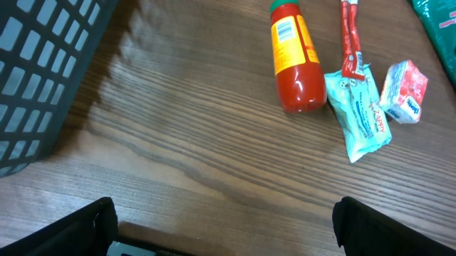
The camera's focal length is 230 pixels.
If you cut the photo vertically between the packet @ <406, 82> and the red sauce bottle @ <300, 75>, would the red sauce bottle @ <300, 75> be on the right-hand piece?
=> No.
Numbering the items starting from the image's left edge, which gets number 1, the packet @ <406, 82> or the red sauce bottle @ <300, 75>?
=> The red sauce bottle.
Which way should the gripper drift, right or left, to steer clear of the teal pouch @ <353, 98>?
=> Left.
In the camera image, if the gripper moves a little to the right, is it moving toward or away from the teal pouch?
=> Toward.
